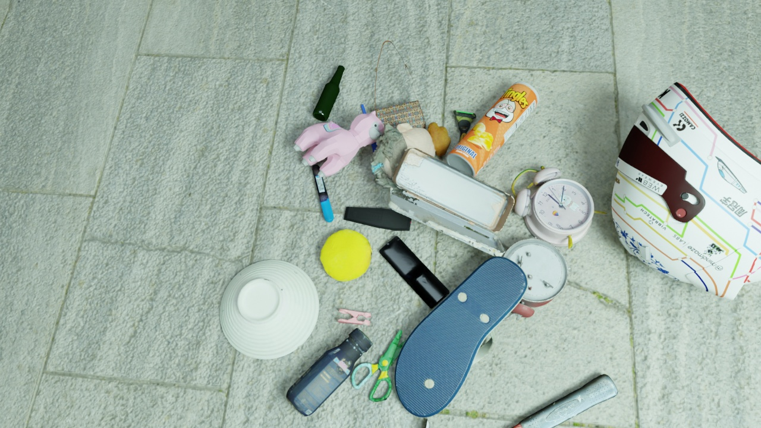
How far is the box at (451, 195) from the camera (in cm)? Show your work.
Opposite edges: (393, 174), (502, 226)
Real size parallel to the image plane ≈ 20.4 cm
Size in the image = √((502 - 393)² + (226 - 174)²) = 121 px
Focal length ≈ 550 px
Depth = focal length · real size / size in the image = 550 · 20.4 / 121 = 92.7 cm
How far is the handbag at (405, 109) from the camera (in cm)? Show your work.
Opposite edges: (387, 39), (412, 127)
Real size parallel to the image plane ≈ 17.6 cm
Size in the image = √((412 - 387)² + (127 - 39)²) = 91 px
Depth = focal length · real size / size in the image = 550 · 17.6 / 91 = 106.4 cm
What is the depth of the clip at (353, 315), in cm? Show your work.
Opposite edges: (337, 319), (370, 323)
Real size parallel to the image plane ≈ 5.8 cm
Size in the image = √((370 - 337)² + (323 - 319)²) = 33 px
Depth = focal length · real size / size in the image = 550 · 5.8 / 33 = 96.7 cm
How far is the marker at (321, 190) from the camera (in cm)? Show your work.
Opposite edges: (315, 164), (329, 222)
Real size parallel to the image plane ≈ 11.2 cm
Size in the image = √((329 - 315)² + (222 - 164)²) = 60 px
Depth = focal length · real size / size in the image = 550 · 11.2 / 60 = 102.7 cm
